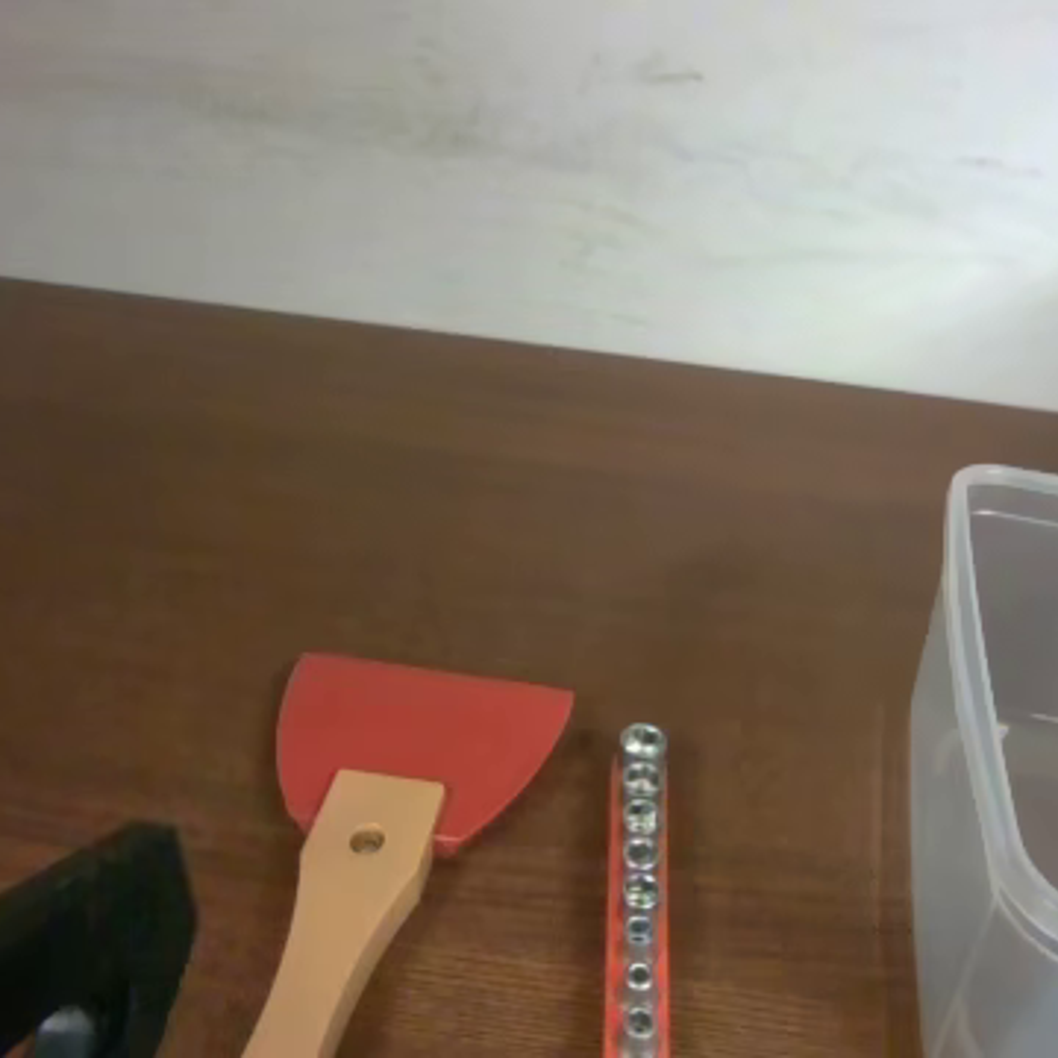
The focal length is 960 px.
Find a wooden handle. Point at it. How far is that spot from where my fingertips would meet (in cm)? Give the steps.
Where the fingertips would meet: pixel (638, 868), depth ≈ 9.5 cm
Wooden handle: pixel (368, 839), depth ≈ 27.5 cm
Ahead = object depth - fingertip depth = 27.5 - 9.5 = 18.0 cm
Right of the fingertips ≈ -8.0 cm
Down from the fingertips ≈ 5.5 cm
Total distance = √(ahead² + right² + down²) = √(18.0² + (-8.0)² + 5.5²) = 20.5 cm
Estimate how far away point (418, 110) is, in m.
0.55
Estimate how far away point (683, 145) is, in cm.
55.4
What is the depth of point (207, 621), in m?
0.37
